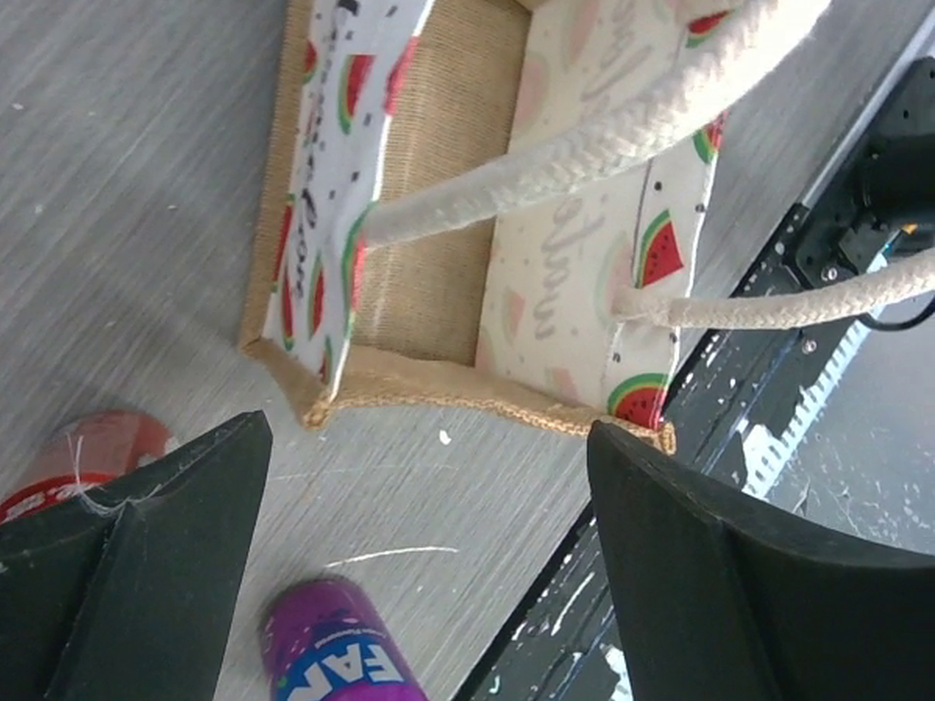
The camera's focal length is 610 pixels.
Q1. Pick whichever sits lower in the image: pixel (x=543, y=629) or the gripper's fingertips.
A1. pixel (x=543, y=629)

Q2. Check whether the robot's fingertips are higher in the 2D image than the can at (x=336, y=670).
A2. yes

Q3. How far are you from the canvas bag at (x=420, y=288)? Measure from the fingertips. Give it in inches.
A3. around 7.6 in

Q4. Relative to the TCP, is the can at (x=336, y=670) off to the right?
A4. no

